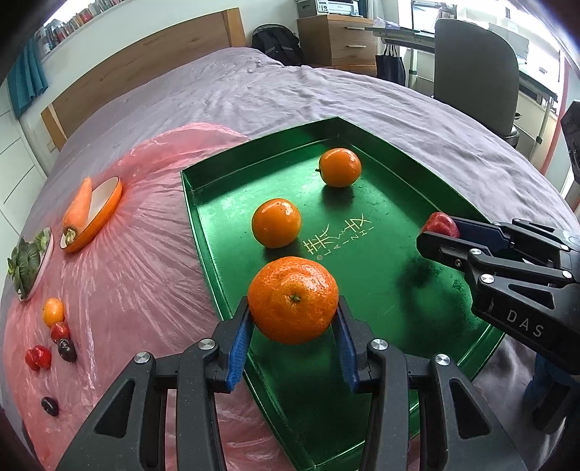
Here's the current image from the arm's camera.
[request] What is the Euclidean distance between the green tray located at (203, 202) and the spot at (350, 212)?
[reply] Straight line: 15.7 cm.
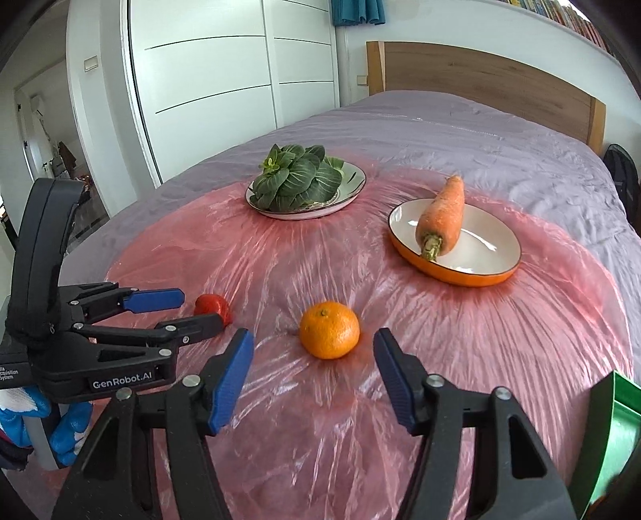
[request] What is the Euclidean distance between the spot at (457, 146) and the spot at (404, 213)?
[reply] Straight line: 44.7 cm.
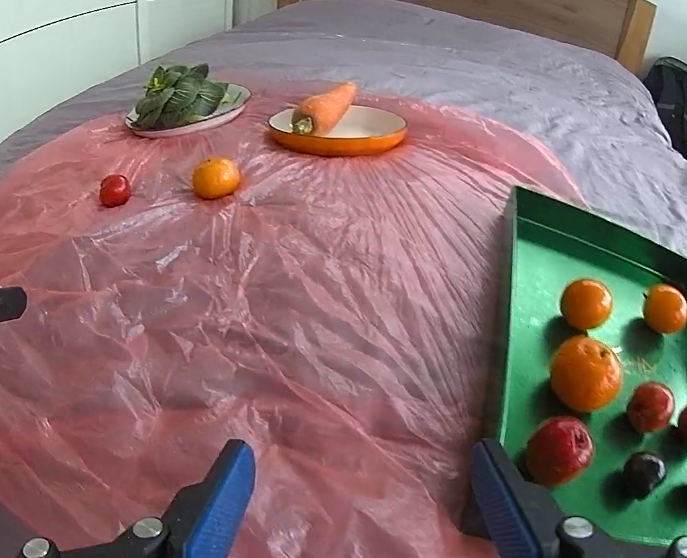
[request] What is the Euclidean distance between the spot at (342, 177) and the green tray located at (529, 264)?
[reply] Straight line: 18.8 cm.
